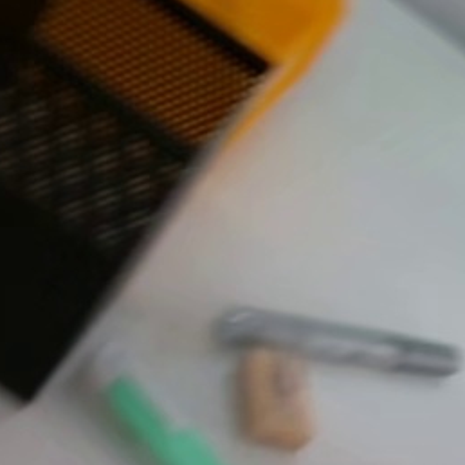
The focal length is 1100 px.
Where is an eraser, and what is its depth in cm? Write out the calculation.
Location: (274, 395)
Opposite edges: (266, 347), (280, 449)
Span in the image = √((280 - 266)² + (449 - 347)²) = 103 px
Real span ≈ 3.5 cm
Depth = focal length × real span / span in the image = 1100 × 3.5 / 103 = 37.4 cm
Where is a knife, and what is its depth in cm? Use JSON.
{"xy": [334, 339], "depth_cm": 41.6}
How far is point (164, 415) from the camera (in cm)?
35.0
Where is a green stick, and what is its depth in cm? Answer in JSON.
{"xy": [172, 462], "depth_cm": 33.1}
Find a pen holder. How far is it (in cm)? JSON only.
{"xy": [58, 175], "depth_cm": 29.1}
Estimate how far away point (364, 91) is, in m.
0.631
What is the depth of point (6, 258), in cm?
30.4
